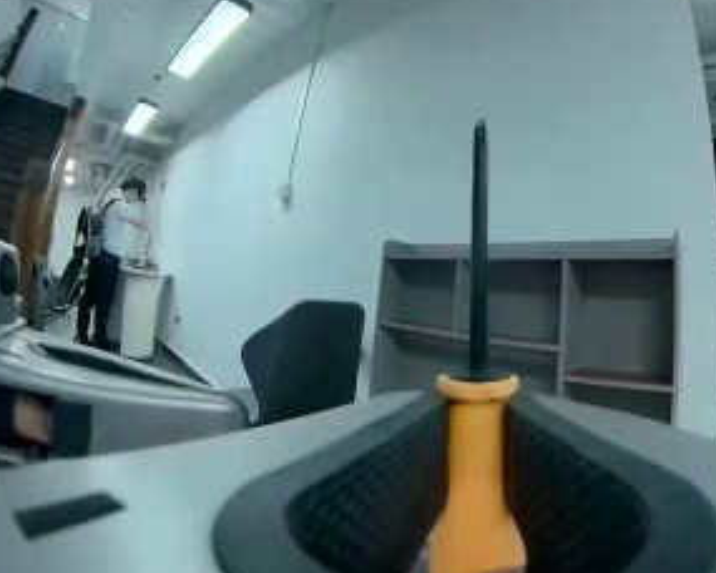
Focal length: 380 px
Tell me how far into the scene the spot at pixel (543, 456) sits, measured from the camera. Report lengths in m. Answer: 0.08 metres
Estimate depth: the screwdriver located at (478, 518). Report lengths in m. Answer: 0.10 metres
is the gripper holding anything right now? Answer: Yes, it's holding a screwdriver by its orange handle, with the tip pointing up.
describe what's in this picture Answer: A gripper holds an orange-handled screwdriver upright in an office-like room, with a dark chair and empty grey shelves behind it and a person with a backpack standing by a white counter on the left.
Using depth, how far is the screwdriver located at (478, 518) from the spot at pixel (347, 240), in m? Answer: 1.55 metres
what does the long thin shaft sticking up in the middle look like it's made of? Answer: dark metal
